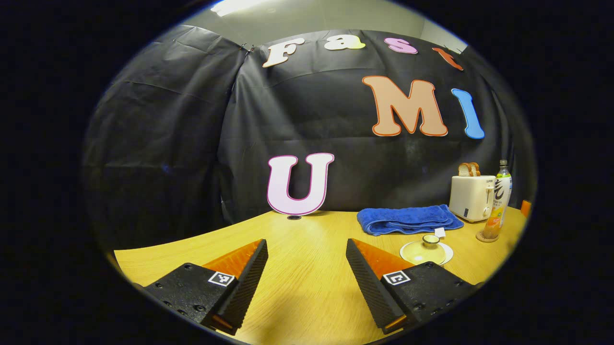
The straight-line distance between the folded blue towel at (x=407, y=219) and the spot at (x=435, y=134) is 426 mm.
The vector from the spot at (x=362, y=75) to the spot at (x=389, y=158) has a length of 445 mm.
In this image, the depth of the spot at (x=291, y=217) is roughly 570 mm.
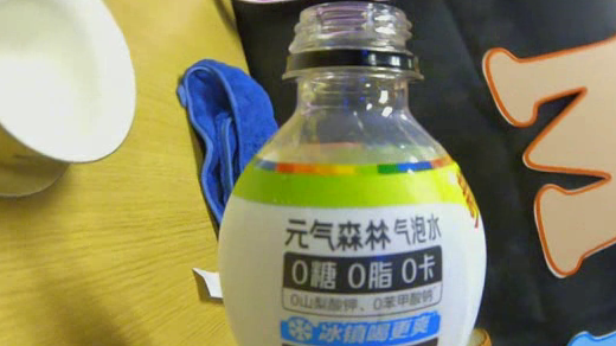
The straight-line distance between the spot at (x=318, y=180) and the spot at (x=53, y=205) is 197 mm.
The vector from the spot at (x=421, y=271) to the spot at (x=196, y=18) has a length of 551 mm.
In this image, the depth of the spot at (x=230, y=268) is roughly 73 mm.
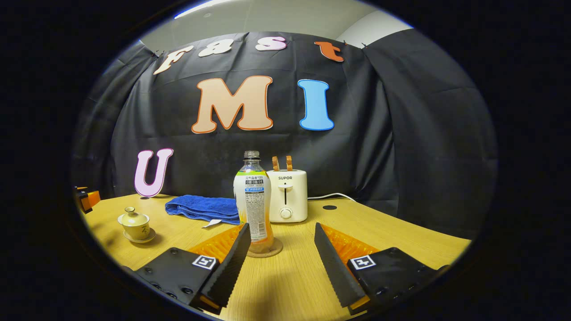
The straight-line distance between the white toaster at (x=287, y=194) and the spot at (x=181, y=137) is 602 mm.
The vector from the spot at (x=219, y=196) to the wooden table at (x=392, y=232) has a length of 705 mm.
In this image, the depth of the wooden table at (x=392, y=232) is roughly 251 mm.
